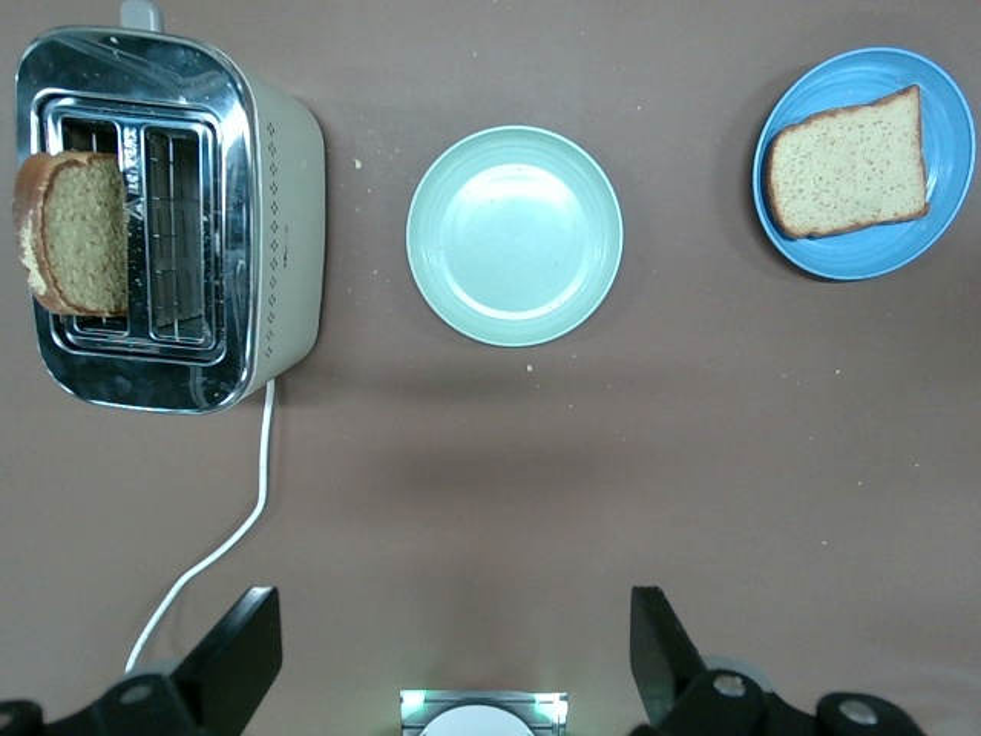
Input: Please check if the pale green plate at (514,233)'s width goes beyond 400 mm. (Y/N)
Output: N.
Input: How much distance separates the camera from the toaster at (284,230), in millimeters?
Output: Approximately 444 mm.
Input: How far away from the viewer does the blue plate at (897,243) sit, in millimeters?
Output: Approximately 559 mm.
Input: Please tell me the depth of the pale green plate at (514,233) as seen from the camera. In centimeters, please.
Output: Approximately 56.4 cm.
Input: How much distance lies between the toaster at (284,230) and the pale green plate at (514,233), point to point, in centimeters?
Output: Approximately 21.5 cm.
